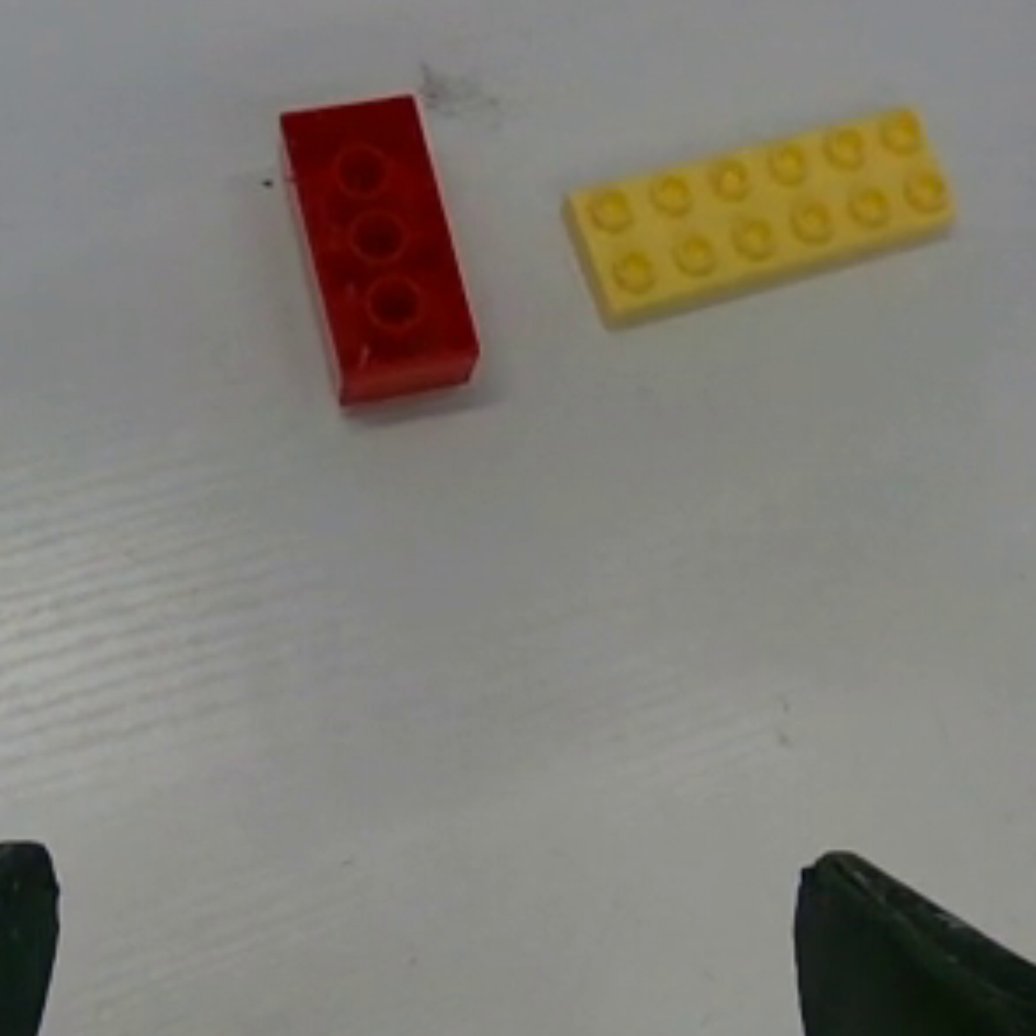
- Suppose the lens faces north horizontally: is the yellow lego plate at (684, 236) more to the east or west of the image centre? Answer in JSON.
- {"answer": "east"}
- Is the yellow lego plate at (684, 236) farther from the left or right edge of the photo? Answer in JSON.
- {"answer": "left"}
